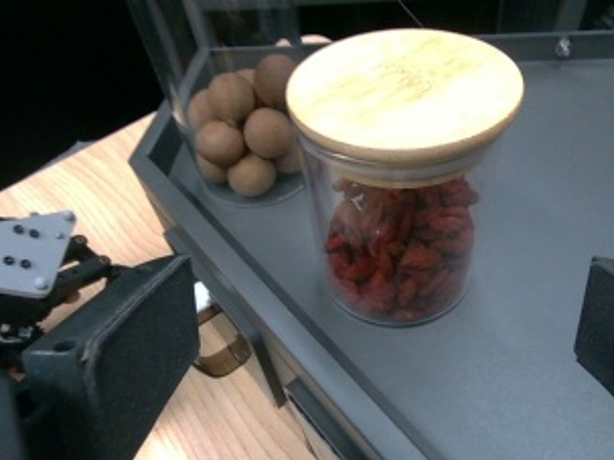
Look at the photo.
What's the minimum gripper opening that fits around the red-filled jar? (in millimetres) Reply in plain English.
Probably around 55 millimetres.
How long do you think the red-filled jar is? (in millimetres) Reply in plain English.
I'd put the red-filled jar at 101 millimetres.
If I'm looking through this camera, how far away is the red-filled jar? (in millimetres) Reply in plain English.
Approximately 125 millimetres.
